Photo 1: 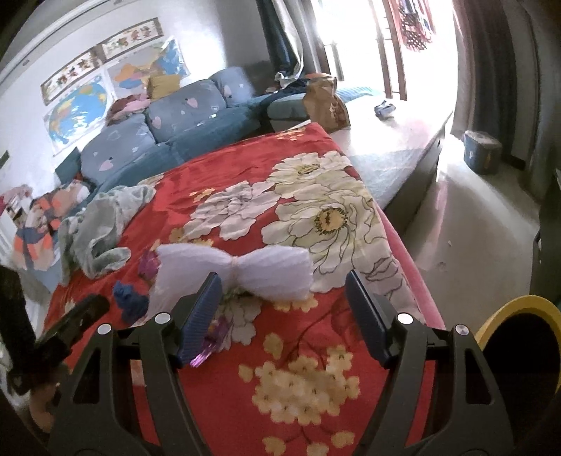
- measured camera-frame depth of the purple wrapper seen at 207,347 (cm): 17.7
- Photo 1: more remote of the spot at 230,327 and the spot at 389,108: spot at 389,108
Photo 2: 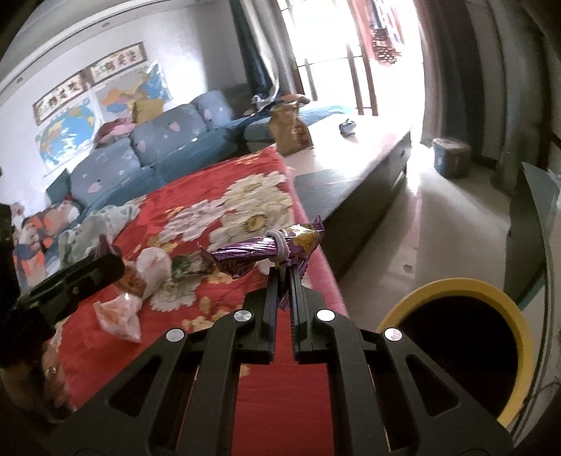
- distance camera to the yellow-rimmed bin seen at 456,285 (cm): 22.9
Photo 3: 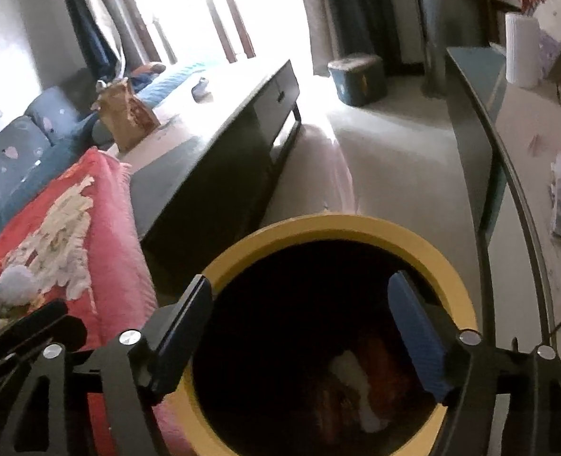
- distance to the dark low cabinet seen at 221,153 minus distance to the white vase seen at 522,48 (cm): 38.8
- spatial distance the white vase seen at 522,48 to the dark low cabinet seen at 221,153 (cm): 88.5
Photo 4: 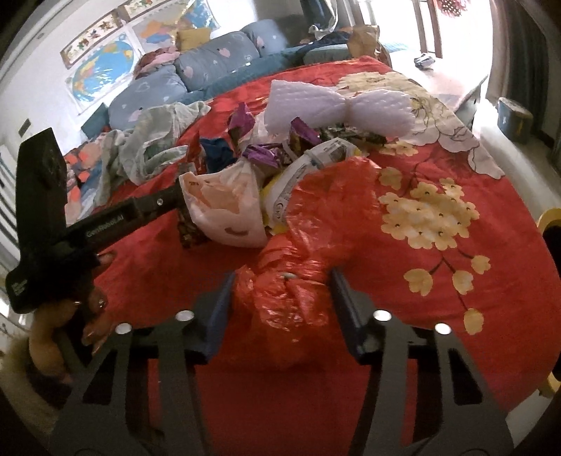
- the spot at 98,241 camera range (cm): 9.2
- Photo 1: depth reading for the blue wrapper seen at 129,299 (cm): 18.5
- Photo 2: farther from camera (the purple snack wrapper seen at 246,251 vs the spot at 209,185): spot at 209,185
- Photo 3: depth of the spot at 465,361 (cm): 6.3
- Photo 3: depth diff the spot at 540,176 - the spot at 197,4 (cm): -154.4
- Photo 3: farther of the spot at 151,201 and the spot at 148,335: spot at 151,201
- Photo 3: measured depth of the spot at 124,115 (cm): 92.4
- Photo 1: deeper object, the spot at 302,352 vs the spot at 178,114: spot at 178,114
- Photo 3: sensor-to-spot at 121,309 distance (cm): 24.7
